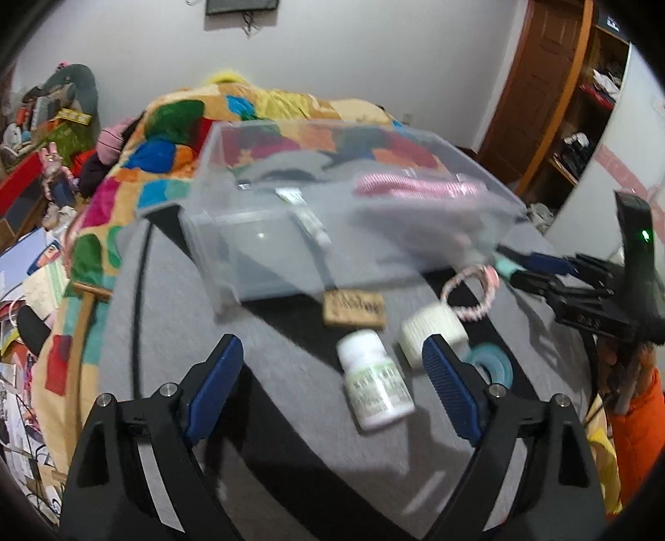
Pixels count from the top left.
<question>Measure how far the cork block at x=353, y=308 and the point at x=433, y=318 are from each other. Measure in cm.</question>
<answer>approx. 5.1 cm</answer>
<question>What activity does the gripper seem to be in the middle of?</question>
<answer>Probably picking up small items, perhaps to put in the bin</answer>
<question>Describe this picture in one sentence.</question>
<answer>A two-jawed black gripper with blue pads reaches towards small items and a clear plastic bin on a grey and black fabric surface, in a cluttered room with a colourful patchwork blanket, while another gripper device is held at the right.</answer>
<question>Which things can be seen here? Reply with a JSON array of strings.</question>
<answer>["clear plastic bin", "white bottle with a green and white label", "tan block with dark writing", "white rounded block-like object", "teal ring", "pink and white ring", "pink item in the bin", "black gripper jaws with blue pads", "second black gripper device", "patchwork blanket", "wooden door", "open shelves"]</answer>
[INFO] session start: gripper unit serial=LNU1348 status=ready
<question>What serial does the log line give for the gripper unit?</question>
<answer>LNU1348</answer>
